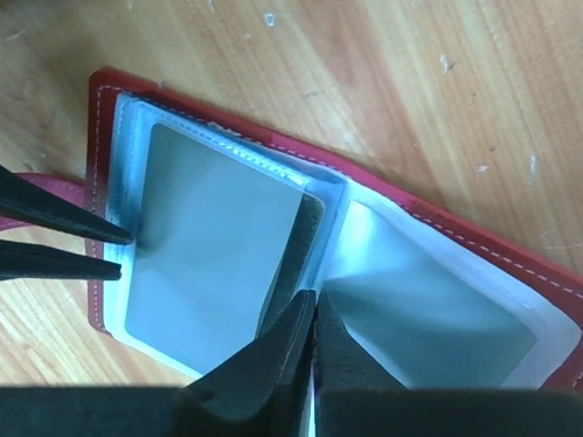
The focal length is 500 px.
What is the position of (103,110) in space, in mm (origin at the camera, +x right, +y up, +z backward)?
(-57, 33, -160)

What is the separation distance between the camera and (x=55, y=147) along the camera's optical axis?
0.571ft

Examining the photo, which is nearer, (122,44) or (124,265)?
(122,44)

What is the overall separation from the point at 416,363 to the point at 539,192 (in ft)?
0.199

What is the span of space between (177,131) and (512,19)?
9.3cm

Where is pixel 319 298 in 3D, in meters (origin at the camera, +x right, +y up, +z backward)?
(0.008, -0.022, -0.139)

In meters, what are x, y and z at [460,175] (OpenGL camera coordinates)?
(0.044, 0.011, -0.127)

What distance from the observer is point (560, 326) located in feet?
0.427

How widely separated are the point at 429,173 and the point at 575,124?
3.6 cm

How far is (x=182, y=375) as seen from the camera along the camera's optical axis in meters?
0.202

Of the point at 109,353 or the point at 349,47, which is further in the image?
the point at 109,353

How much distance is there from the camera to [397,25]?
118 mm

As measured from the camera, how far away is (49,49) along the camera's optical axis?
0.518 feet

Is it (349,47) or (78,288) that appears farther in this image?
(78,288)

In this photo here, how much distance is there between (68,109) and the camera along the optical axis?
0.542ft

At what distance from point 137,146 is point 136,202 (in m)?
0.018

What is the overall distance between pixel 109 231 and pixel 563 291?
130 mm

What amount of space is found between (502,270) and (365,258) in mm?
37

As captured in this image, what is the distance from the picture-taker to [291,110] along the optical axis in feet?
0.450

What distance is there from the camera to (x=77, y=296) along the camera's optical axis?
20.4 centimetres

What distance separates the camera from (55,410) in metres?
0.034

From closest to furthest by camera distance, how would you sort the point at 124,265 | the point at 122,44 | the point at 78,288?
the point at 122,44, the point at 124,265, the point at 78,288

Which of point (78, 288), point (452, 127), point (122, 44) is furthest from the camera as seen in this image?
point (78, 288)
